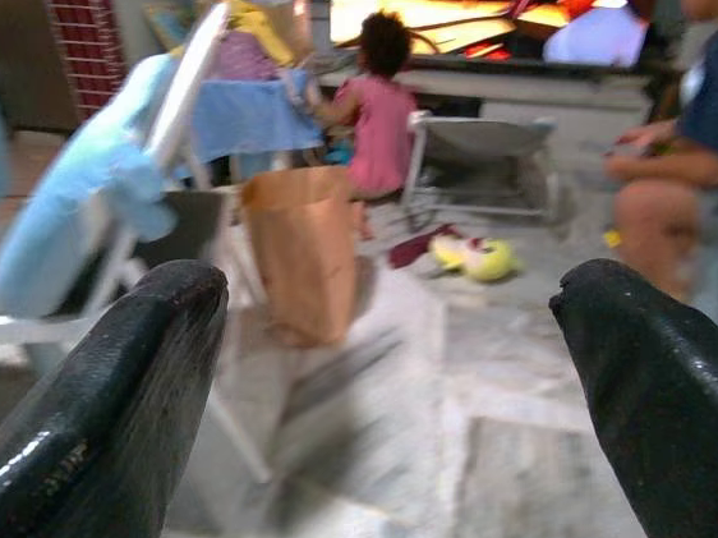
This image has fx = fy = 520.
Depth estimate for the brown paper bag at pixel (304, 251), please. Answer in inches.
41.2 inches
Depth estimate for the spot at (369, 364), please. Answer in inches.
44.1 inches
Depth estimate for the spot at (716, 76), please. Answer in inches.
36.6 inches
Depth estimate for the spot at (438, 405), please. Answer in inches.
40.8 inches
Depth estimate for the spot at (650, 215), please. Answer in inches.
39.5 inches
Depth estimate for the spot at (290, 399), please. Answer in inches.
41.1 inches
